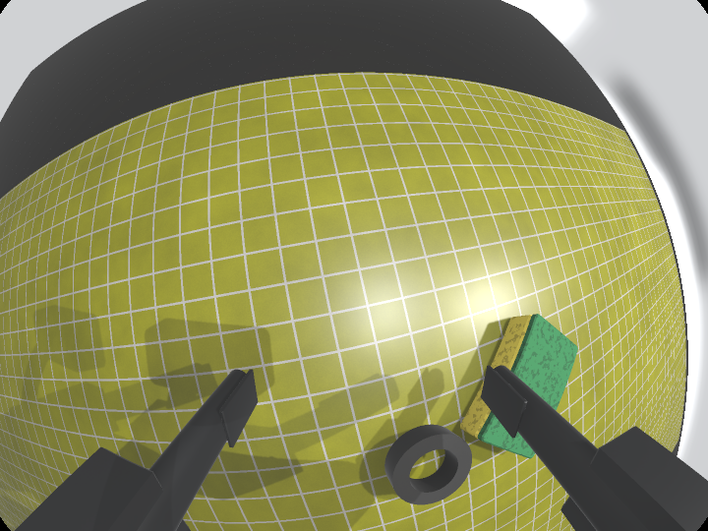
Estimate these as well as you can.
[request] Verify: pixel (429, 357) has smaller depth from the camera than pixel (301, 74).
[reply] Yes.
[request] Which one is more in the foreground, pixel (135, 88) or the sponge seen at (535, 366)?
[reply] The sponge seen at (535, 366).
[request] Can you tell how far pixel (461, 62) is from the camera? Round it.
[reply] 160 cm.
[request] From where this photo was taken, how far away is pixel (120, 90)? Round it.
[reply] 116 cm.
